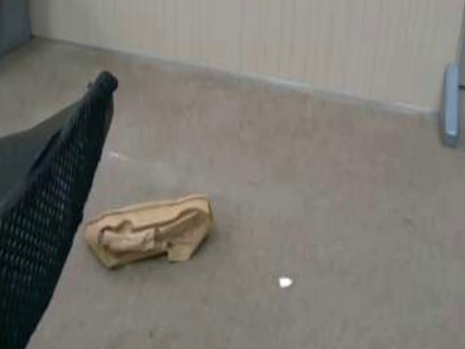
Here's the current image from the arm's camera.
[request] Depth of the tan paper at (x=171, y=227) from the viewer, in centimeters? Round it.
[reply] About 67 centimeters.
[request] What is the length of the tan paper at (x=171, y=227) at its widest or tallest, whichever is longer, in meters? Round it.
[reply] 0.18 meters.
